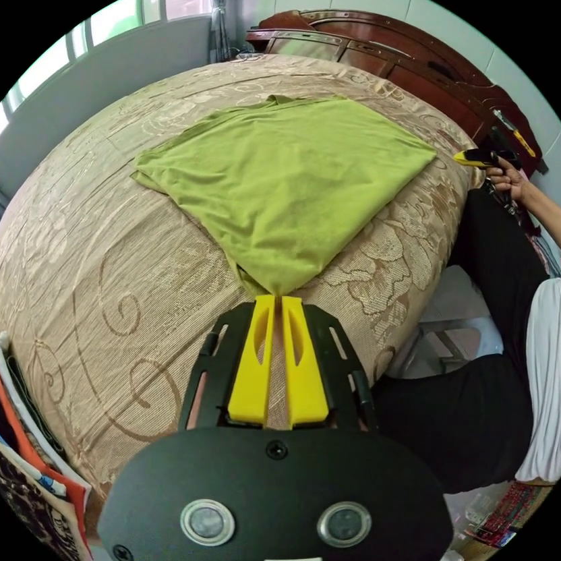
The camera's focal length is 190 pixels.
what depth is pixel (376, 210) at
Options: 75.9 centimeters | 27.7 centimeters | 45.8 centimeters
27.7 centimeters
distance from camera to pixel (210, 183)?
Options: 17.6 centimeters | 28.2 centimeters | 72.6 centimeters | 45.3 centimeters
28.2 centimeters
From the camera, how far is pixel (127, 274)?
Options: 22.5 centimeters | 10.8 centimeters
22.5 centimeters
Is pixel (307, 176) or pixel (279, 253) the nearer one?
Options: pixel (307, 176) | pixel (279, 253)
pixel (279, 253)
